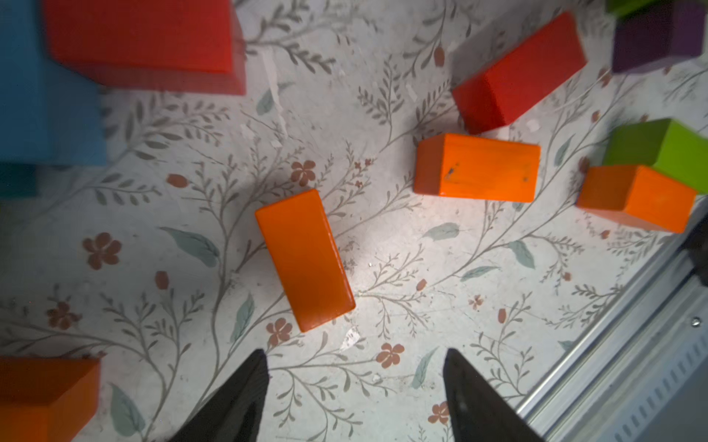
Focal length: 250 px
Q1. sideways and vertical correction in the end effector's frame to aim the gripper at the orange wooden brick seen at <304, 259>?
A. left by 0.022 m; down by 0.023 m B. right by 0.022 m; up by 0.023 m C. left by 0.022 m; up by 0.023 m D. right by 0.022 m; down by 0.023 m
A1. C

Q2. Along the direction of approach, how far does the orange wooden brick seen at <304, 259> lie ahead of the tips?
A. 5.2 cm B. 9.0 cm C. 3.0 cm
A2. C

